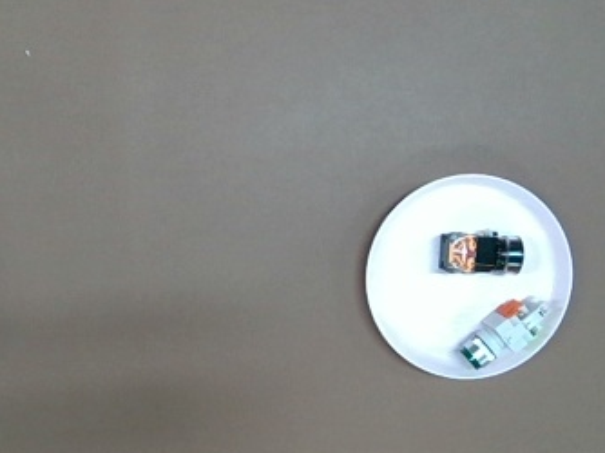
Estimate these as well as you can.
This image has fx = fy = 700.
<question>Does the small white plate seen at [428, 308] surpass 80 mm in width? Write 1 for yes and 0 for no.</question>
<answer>1</answer>
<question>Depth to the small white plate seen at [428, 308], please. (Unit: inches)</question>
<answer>25.3 in</answer>
